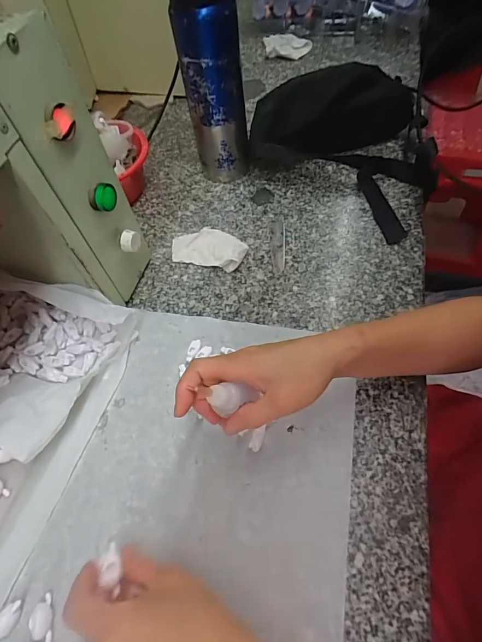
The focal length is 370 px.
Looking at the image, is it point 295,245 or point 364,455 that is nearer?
point 364,455

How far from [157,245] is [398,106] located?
438mm

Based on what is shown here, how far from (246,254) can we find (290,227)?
0.079 m

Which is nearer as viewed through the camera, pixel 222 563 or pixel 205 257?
pixel 222 563

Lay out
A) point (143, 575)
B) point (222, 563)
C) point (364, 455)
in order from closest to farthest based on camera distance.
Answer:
1. point (143, 575)
2. point (222, 563)
3. point (364, 455)

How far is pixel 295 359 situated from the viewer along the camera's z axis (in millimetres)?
286

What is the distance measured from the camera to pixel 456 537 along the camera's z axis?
14.83 inches

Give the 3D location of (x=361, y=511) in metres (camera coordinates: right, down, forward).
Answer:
(0.110, 0.173, 0.336)

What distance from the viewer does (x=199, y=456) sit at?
376mm

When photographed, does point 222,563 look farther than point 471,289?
No

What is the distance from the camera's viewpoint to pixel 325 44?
0.821 metres

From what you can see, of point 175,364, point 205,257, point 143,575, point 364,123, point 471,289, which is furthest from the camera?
point 471,289

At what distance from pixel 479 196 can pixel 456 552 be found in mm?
1504

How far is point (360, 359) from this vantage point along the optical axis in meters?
0.308

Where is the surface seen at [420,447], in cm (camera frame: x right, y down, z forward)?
(17.5, 12.3, 36.0)

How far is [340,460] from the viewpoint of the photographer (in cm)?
36.0

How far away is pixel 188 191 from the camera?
59.7 centimetres

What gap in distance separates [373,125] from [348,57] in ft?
1.125

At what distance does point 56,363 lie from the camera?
408 millimetres

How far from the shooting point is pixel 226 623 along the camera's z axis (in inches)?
9.23

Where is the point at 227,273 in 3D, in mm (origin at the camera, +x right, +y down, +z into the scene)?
(-19, -64, 496)

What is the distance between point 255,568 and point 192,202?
0.487 meters

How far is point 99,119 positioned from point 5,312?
317 mm
